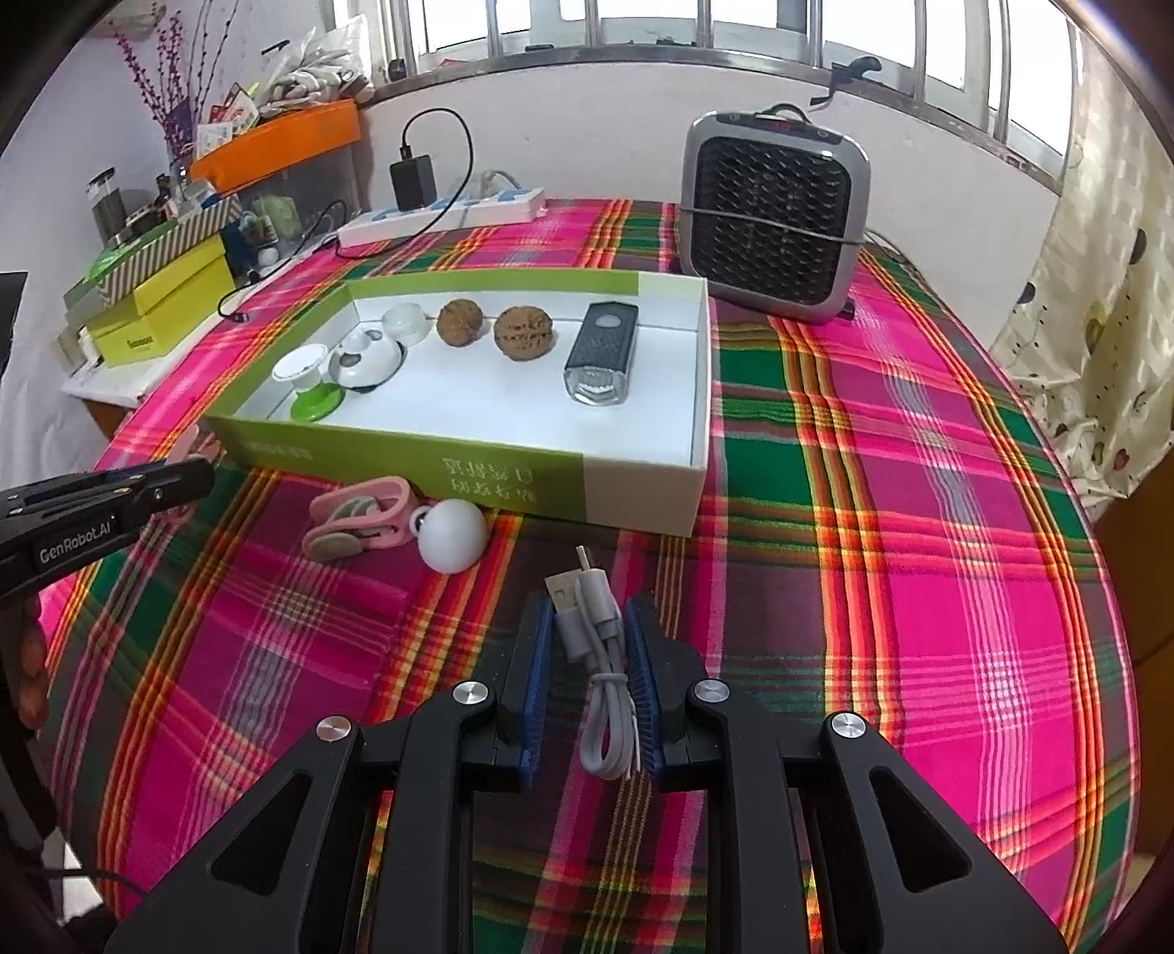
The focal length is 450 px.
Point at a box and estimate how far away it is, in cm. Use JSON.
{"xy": [548, 452], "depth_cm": 13.7}
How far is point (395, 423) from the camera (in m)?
0.20
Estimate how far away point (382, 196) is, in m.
0.57
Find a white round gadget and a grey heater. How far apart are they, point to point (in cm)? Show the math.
White round gadget: at (450, 531), depth ≈ 13.9 cm
Grey heater: at (776, 190), depth ≈ 19.9 cm
Gap in the image plane ≈ 24.0 cm
Depth gap = 19.9 − 13.9 = 6.0 cm
Distance = √(gap in the image plane² + depth gap²) = √(24.0² + 6.0²) = 24.7 cm
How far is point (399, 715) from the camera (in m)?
0.12
